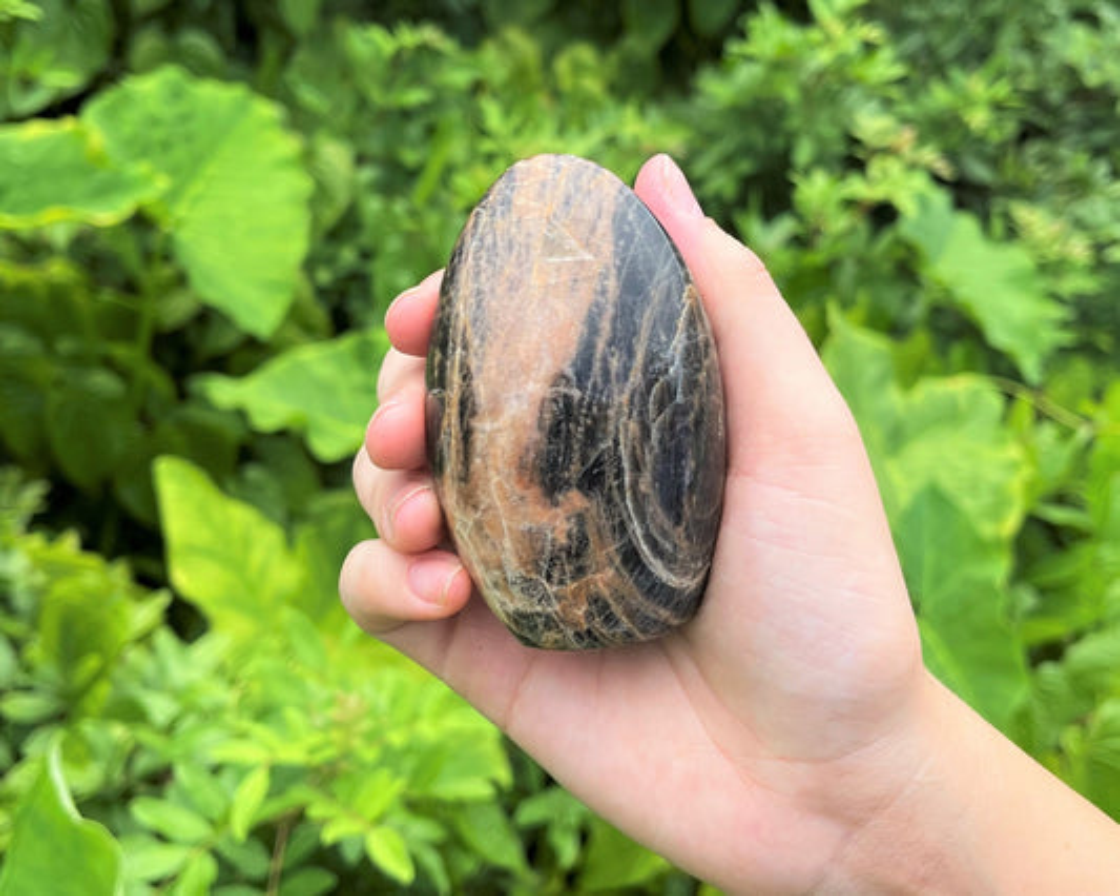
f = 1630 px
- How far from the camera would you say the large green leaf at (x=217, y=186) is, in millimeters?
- 1083 mm
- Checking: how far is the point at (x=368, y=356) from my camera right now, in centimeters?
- 104.3 cm
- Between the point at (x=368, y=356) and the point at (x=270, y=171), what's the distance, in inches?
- 5.8 in
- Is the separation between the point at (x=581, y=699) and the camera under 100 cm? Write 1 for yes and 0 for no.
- 1
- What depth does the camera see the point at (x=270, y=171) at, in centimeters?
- 108.1 cm
